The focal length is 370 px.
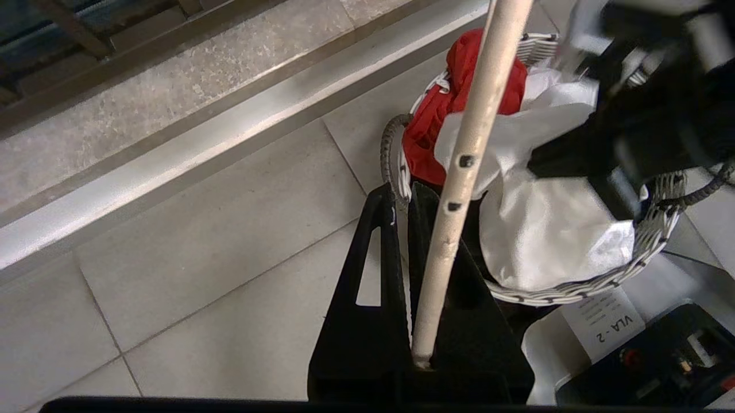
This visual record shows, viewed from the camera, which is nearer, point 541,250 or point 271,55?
point 541,250

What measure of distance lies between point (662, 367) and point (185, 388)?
2.772 ft

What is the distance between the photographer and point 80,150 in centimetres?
52.8

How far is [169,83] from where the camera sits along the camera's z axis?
543 mm

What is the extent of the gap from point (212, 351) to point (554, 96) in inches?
29.99

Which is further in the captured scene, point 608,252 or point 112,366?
point 112,366

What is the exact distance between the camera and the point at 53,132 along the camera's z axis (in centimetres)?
52.6

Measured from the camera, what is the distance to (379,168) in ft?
2.71

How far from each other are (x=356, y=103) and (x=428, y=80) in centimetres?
17.4

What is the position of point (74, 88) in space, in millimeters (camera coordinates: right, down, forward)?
(-393, -163, 499)

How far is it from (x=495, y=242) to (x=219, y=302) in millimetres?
590

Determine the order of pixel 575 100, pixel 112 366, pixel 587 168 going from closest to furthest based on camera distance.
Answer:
pixel 587 168
pixel 575 100
pixel 112 366

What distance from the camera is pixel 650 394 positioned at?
0.55 metres

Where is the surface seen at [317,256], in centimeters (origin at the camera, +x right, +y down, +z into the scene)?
(-10.6, 9.8, 79.8)

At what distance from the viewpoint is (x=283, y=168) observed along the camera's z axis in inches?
31.99

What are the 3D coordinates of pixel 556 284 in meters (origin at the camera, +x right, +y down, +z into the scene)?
(0.222, 0.088, 0.439)

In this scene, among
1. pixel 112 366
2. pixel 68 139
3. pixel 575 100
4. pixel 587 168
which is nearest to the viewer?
pixel 587 168

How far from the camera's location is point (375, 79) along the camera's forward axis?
81.0cm

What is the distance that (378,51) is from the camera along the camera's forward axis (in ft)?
2.39

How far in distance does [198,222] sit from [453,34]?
2.226 ft

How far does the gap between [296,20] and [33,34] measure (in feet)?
1.07

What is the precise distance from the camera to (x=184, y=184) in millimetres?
778

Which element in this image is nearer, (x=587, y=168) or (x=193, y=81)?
(x=587, y=168)
